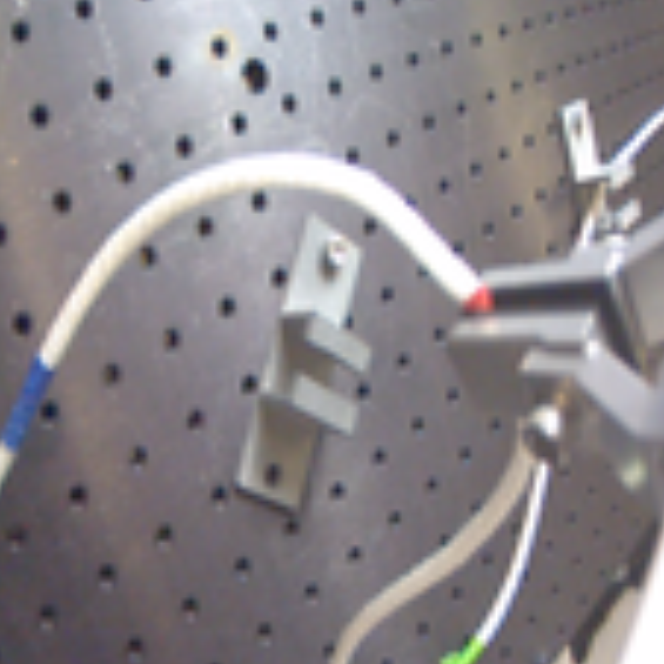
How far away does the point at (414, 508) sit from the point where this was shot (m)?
approx. 0.285 metres

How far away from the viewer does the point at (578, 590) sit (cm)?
approx. 36.5 centimetres

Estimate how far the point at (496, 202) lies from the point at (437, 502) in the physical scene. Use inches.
approx. 4.8 inches

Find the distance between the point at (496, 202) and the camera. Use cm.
approx. 31.7 centimetres

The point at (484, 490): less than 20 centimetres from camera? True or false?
false

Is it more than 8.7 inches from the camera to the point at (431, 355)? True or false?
true

